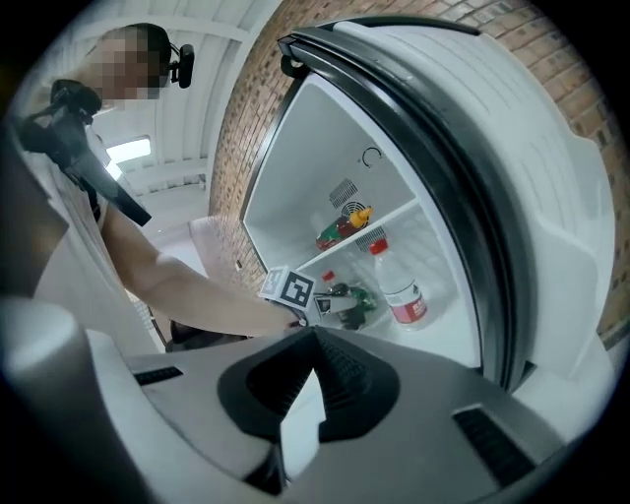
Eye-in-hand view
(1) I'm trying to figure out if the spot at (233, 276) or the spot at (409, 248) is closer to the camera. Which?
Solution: Going with the spot at (409, 248).
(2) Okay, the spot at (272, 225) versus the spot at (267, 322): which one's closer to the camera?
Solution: Pretty sure it's the spot at (267, 322).
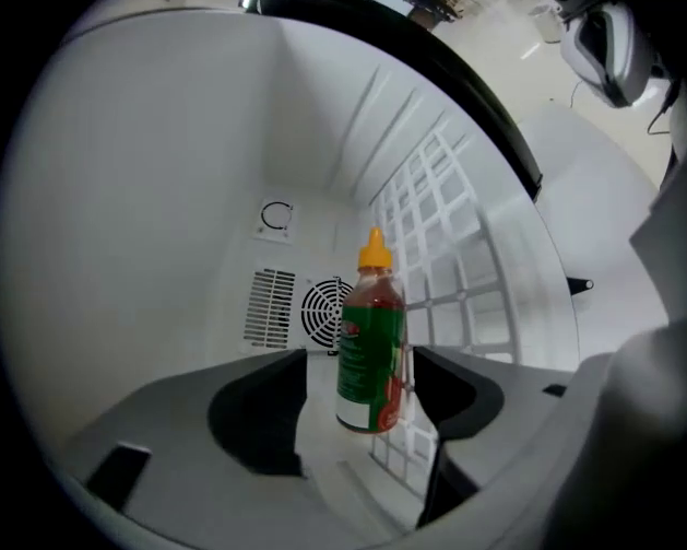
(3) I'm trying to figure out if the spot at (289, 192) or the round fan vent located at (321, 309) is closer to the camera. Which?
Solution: Going with the round fan vent located at (321, 309).
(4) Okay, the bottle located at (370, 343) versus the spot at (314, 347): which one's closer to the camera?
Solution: Pretty sure it's the bottle located at (370, 343).
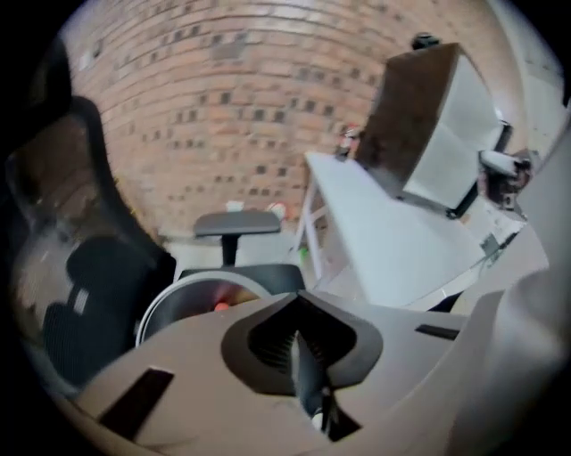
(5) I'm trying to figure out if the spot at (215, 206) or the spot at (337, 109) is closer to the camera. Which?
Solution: Going with the spot at (337, 109).
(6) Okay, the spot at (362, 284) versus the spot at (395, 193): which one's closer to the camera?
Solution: Pretty sure it's the spot at (362, 284).
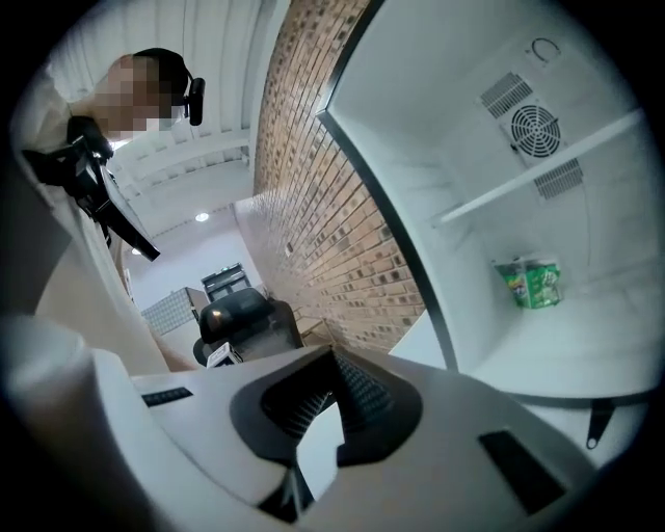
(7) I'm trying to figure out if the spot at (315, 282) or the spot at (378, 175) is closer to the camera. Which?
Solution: Going with the spot at (378, 175).
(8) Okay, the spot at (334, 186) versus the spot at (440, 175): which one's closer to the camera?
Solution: Pretty sure it's the spot at (440, 175).
